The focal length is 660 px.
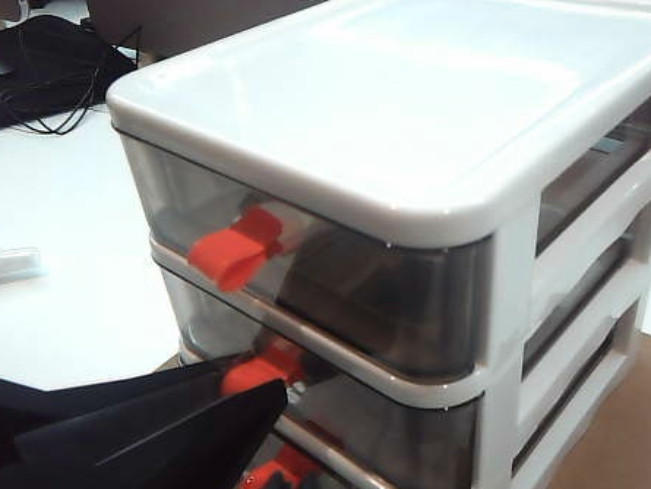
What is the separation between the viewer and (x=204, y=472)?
0.18 m

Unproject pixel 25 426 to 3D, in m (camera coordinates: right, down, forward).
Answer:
(-0.080, 0.049, 0.184)

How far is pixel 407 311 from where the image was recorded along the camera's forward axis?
16.6 cm

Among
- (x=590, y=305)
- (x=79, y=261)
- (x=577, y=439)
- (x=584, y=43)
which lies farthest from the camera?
(x=79, y=261)

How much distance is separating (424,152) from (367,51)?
76 millimetres

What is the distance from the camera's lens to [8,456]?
0.18 m

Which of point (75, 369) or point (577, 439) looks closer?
point (577, 439)

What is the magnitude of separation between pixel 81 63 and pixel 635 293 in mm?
842

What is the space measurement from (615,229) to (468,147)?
8.4cm

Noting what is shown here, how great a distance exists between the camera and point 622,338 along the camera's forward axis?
0.28m

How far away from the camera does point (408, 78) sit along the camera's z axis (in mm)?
198

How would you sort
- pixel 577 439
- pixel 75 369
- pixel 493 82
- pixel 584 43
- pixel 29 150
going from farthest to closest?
pixel 29 150
pixel 75 369
pixel 577 439
pixel 584 43
pixel 493 82

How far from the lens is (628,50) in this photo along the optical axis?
0.20m

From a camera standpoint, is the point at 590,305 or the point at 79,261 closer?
the point at 590,305

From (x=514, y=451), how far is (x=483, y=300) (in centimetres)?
7.9

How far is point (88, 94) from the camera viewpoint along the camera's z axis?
2.878 feet

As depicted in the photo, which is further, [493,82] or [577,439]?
[577,439]

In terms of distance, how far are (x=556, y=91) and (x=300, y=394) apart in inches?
4.72

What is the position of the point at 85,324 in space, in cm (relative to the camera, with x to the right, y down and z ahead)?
(-18.1, 6.0, 51.6)

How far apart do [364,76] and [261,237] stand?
0.198ft

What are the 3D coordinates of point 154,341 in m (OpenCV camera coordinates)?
(-0.124, 0.071, 0.493)

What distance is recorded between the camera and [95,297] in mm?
543

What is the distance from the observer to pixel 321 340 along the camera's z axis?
0.19 m
